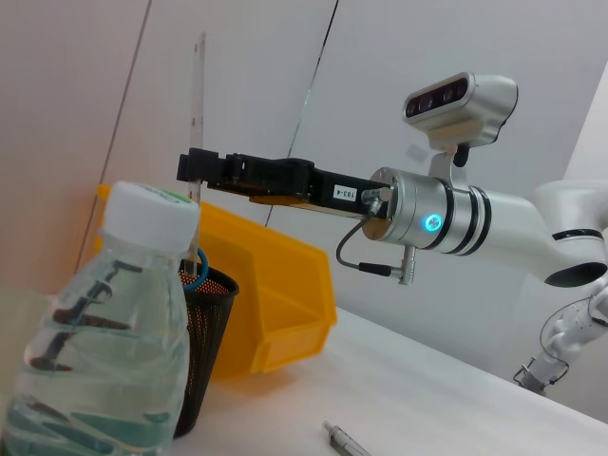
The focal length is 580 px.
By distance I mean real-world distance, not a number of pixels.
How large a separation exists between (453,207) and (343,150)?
49.9 cm

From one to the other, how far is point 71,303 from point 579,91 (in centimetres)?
78.8

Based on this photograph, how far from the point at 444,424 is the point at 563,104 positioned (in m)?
0.489

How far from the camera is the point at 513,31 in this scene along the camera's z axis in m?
0.825

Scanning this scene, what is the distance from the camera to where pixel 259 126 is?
33.04 inches

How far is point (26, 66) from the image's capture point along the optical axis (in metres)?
0.476

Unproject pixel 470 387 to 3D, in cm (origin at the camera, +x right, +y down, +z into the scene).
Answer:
(20.8, 18.9, 70.3)

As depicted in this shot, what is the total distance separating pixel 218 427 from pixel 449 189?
0.246 meters

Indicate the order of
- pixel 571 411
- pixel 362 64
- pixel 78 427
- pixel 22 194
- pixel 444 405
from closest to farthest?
pixel 78 427 → pixel 22 194 → pixel 444 405 → pixel 571 411 → pixel 362 64

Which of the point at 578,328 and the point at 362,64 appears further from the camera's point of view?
the point at 578,328

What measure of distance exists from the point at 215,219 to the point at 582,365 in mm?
1786

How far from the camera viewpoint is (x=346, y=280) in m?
0.918

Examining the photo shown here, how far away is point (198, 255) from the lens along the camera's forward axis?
43.9 centimetres

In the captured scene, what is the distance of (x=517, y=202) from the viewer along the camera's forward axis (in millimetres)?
477

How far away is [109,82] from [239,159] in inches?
9.54

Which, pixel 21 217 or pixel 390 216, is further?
pixel 21 217

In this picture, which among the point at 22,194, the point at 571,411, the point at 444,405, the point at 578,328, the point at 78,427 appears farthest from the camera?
the point at 578,328

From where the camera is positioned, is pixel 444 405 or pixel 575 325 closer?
pixel 444 405

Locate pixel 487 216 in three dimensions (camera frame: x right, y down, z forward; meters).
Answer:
(0.147, -0.011, 0.450)

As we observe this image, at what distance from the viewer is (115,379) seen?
19.6 cm

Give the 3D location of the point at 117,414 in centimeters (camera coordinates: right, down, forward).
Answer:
(-6.0, 6.2, 19.5)

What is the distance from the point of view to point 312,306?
57.3cm

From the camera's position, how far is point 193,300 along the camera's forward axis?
367mm
